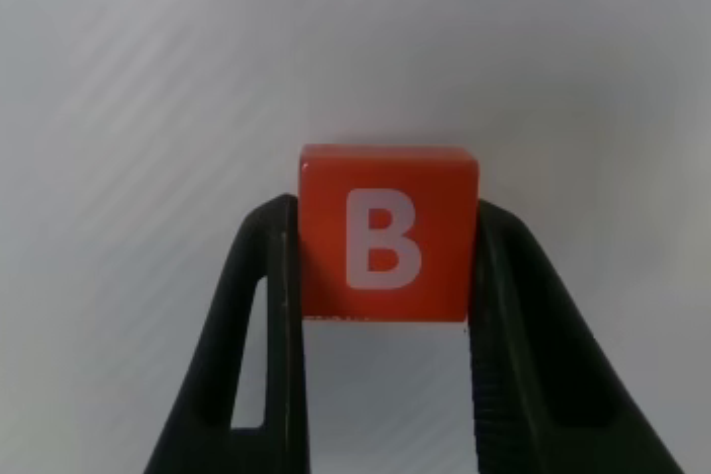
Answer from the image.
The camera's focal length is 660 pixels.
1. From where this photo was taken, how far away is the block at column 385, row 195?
Its depth is about 11.1 centimetres.
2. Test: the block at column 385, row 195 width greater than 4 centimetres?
no
